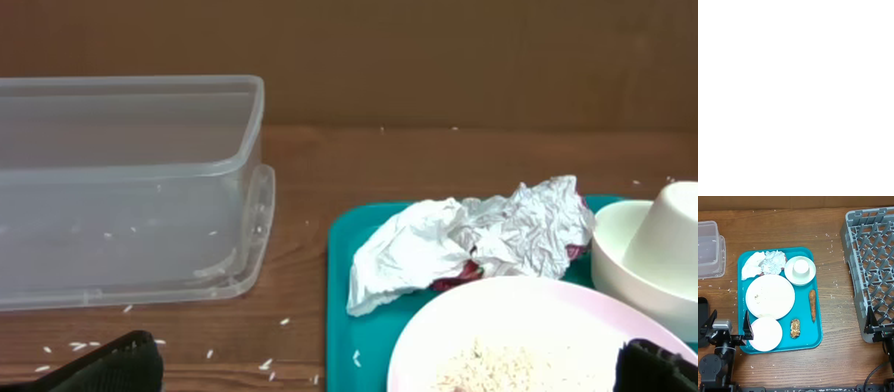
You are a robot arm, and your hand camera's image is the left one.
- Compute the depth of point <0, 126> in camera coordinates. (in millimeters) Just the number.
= 461
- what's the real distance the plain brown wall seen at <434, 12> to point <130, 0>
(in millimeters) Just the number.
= 345
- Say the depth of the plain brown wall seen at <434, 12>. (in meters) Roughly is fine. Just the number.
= 0.54
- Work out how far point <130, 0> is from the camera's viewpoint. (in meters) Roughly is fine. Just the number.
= 0.56
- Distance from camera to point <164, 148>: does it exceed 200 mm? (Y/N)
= Y
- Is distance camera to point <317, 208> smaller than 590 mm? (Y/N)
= Y
